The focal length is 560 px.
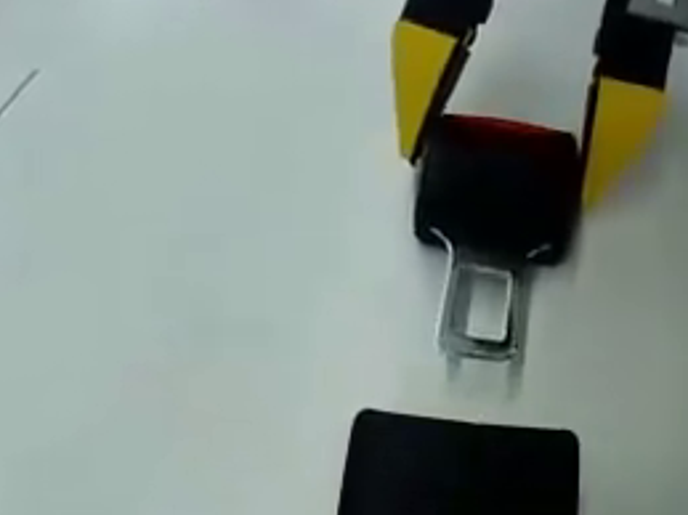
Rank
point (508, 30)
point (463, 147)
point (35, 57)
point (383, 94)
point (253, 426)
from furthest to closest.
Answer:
1. point (35, 57)
2. point (508, 30)
3. point (383, 94)
4. point (463, 147)
5. point (253, 426)

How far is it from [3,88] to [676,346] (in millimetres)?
413

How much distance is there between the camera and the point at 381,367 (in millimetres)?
159

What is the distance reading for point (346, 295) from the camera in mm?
176

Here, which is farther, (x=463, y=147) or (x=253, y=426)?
(x=463, y=147)

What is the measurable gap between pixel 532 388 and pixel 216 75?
21.5cm

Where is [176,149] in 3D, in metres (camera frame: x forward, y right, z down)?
(0.237, -0.073, -0.050)

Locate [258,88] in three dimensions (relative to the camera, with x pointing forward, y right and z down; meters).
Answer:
(0.257, -0.041, -0.081)

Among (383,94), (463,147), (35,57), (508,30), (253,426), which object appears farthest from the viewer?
(35,57)

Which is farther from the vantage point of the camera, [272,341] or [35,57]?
[35,57]

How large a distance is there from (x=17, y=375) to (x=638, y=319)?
214 millimetres

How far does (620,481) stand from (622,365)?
0.119ft

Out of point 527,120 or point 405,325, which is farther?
point 527,120

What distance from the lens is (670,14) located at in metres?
0.147

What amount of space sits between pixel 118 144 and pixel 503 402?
206 mm

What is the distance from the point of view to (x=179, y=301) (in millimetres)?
185

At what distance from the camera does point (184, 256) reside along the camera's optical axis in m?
0.197

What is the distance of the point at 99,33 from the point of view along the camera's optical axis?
13.58 inches

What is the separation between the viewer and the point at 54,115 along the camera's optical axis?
0.932ft

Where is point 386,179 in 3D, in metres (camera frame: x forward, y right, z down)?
(0.206, 0.015, -0.029)

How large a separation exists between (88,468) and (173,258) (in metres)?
0.078

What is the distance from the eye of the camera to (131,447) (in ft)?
0.507

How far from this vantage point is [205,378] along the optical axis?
0.541 ft
